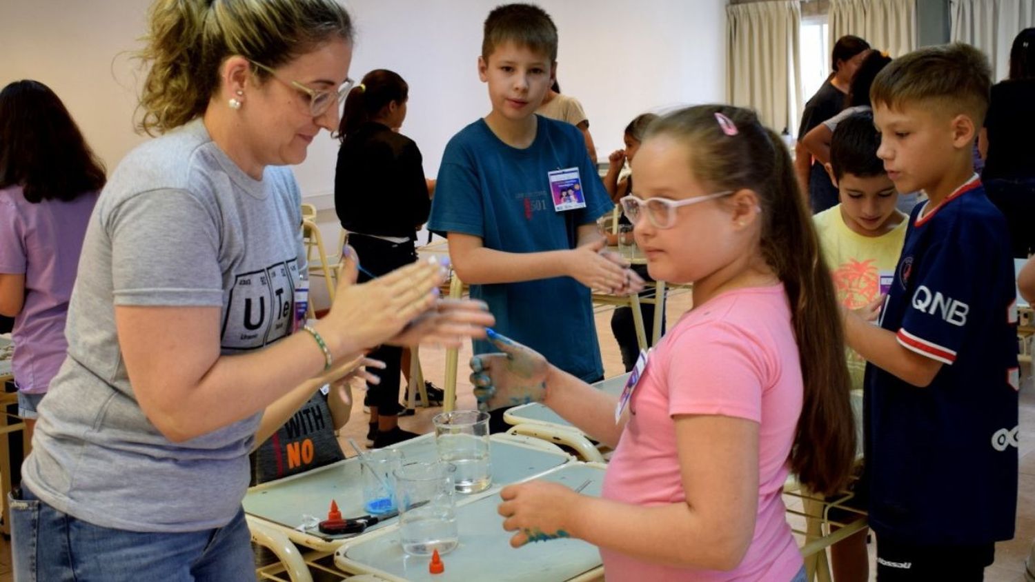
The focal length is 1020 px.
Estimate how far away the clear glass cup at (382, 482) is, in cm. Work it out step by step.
Edge pixels: (379, 449), (386, 515)
True size ≈ 13.0 cm
Size in the image = √((386 - 379)² + (515 - 449)²) = 66 px
Depth = focal length · true size / size in the image = 1020 · 13.0 / 66 = 200.9 cm
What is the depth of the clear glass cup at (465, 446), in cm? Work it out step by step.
Edge pixels: (461, 409), (464, 493)
True size ≈ 17.0 cm
Size in the image = √((464 - 461)² + (493 - 409)²) = 84 px
Depth = focal length · true size / size in the image = 1020 · 17.0 / 84 = 206.4 cm
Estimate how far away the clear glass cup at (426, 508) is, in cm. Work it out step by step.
Edge pixels: (421, 462), (429, 555)
True size ≈ 15.8 cm
Size in the image = √((429 - 421)² + (555 - 462)²) = 93 px
Depth = focal length · true size / size in the image = 1020 · 15.8 / 93 = 173.3 cm
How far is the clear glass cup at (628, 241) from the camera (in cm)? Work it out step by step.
Edge pixels: (627, 224), (628, 258)
True size ≈ 15.8 cm
Size in the image = √((628 - 627)² + (258 - 224)²) = 34 px
Depth = focal length · true size / size in the image = 1020 · 15.8 / 34 = 474.0 cm
